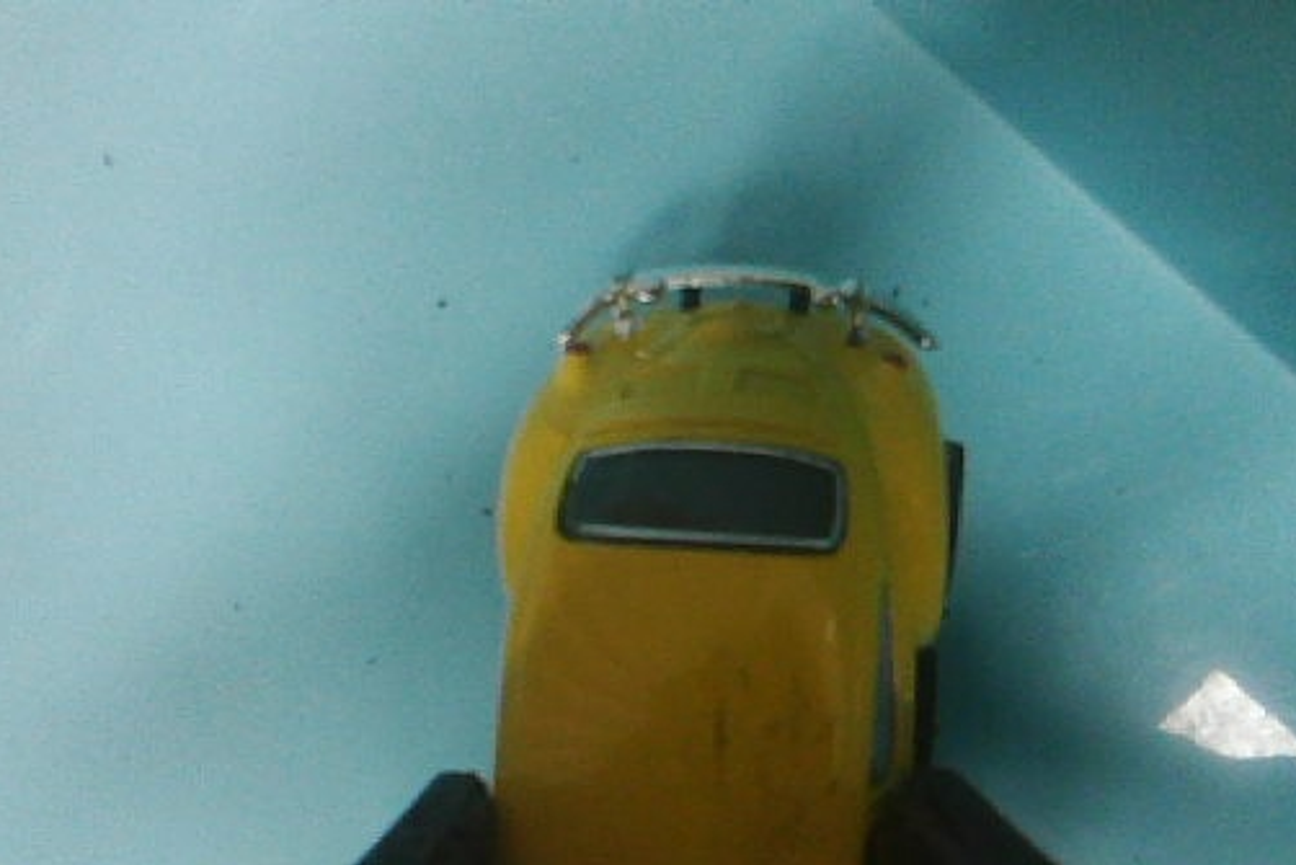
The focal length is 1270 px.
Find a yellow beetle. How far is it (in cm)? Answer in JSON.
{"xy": [734, 476], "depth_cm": 11.1}
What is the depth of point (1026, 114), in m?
0.147
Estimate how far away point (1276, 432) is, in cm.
14.7
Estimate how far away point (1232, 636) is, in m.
0.149
